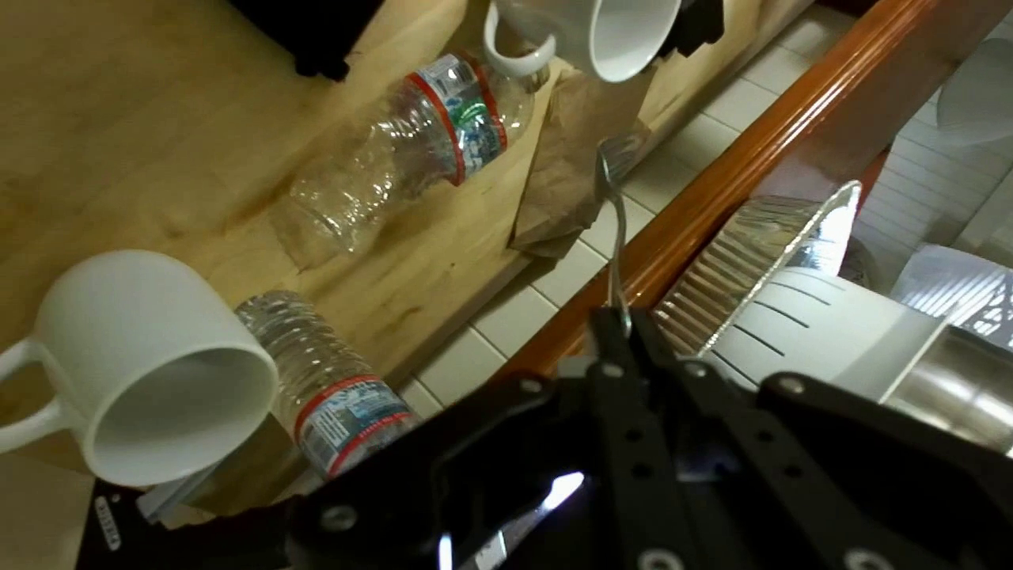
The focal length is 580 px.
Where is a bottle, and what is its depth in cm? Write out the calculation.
Position in the image: (452, 115)
Endpoints: (374, 104), (433, 183)
Apparent size = √((433 − 374)² + (183 − 104)²) = 99 px
Physical size ≈ 6.3 cm
Distance = focal length × physical size / apparent size = 580 × 6.3 / 99 = 36.9 cm
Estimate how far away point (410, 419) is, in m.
0.326
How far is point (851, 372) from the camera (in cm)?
39.7
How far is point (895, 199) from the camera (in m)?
2.225
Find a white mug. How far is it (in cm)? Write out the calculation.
Position in the image: (191, 390)
Endpoints: (109, 479), (170, 257)
Apparent size = √((170 − 109)² + (479 − 257)²) = 230 px
Physical size ≈ 10.9 cm
Distance = focal length × physical size / apparent size = 580 × 10.9 / 230 = 27.5 cm
